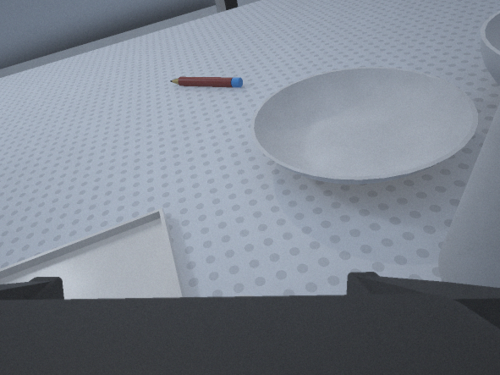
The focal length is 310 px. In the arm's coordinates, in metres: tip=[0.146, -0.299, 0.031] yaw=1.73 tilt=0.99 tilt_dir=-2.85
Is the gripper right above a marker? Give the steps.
Marker: at (209, 81)
Going straight down, the gripper lands at: (227, 333)
Offset right in the image: about -0.028 m
Offset up in the image: about 0.346 m
Image right, in the arm's axes = (cos(yaw), sin(yaw)) = (cos(1.73), sin(1.73)) = (-0.159, 0.987)
Image up, in the arm's axes = (-sin(yaw), cos(yaw)) = (-0.987, -0.159)
Move = offset right * image right + offset up * image up = -0.028 * (-0.159, 0.987) + 0.346 * (-0.987, -0.159) = (-0.337, -0.083) m
Target = tip + move = (0.146, -0.299) + (-0.337, -0.083) = (-0.191, -0.382) m
Length of the move = sqrt((-0.337)^2 + (-0.083)^2) = 0.347 m
Lined up (within 0.02 m)? 0.347 >= 0.02, so no
